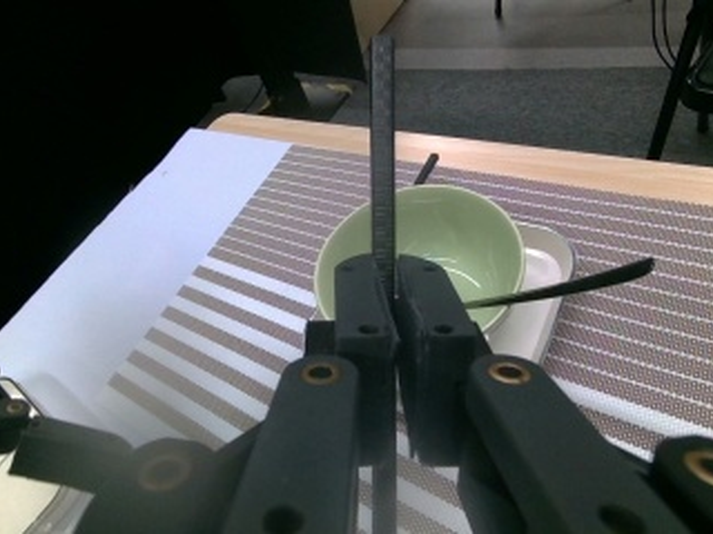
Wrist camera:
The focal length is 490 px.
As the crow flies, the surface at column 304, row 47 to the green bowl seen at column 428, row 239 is 1287mm.
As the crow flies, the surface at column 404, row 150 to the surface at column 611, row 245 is 207mm.
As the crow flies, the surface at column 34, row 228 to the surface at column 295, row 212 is 1049mm.
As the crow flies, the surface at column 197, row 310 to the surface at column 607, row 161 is 357mm.
